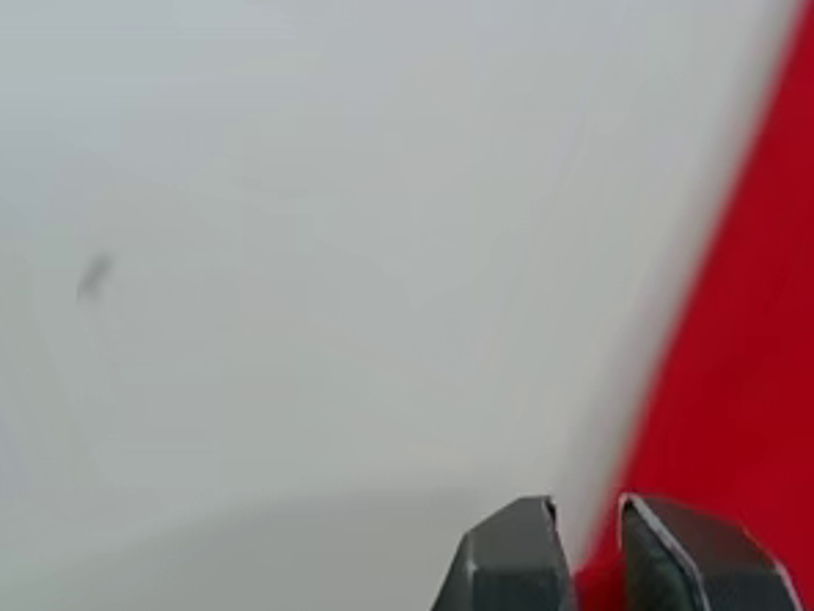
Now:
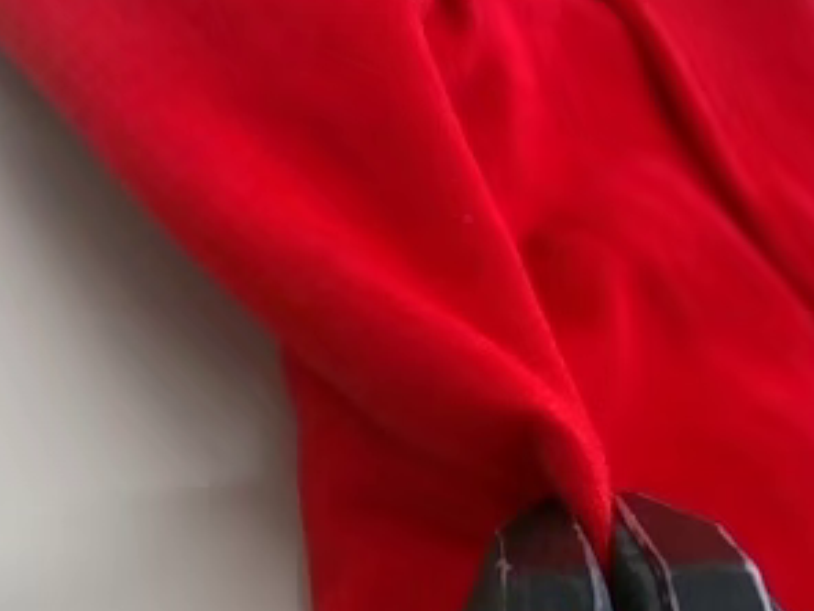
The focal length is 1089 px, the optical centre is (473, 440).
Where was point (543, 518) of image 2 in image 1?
on the gripper
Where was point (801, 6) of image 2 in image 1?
out of view
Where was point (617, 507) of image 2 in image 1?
on the gripper
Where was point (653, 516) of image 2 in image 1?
on the gripper
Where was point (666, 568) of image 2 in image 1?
on the gripper
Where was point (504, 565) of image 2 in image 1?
on the gripper
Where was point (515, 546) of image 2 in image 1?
on the gripper
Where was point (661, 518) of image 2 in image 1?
on the gripper
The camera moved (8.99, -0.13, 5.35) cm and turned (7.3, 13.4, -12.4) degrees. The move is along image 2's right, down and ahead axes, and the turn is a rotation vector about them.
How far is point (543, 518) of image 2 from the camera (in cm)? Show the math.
Match in image 1: it moves with the camera, so can't triangulate
Depth ≈ 8.2 cm
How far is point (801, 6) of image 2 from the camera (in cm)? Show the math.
Match in image 1: out of view, so can't triangulate
Depth ≈ 19.5 cm
